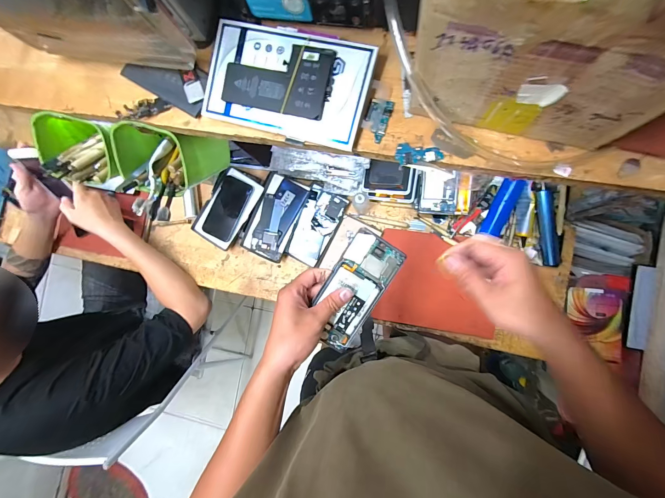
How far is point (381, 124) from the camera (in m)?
0.296
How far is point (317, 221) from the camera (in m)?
0.689
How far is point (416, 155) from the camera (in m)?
0.288
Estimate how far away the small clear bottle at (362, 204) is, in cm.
64.5
